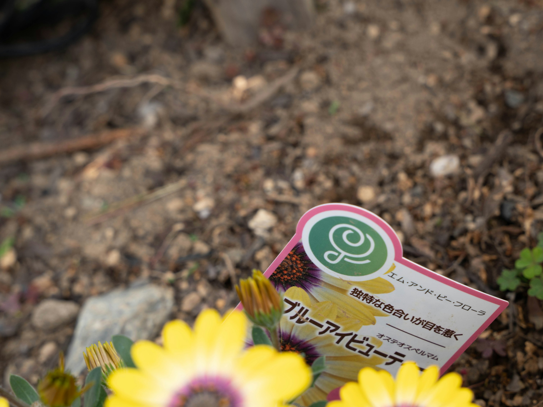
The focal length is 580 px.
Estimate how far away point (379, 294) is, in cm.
18.7
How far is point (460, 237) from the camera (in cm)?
27.9
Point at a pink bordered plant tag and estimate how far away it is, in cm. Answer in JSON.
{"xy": [368, 300], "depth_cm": 18.9}
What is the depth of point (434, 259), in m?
0.276
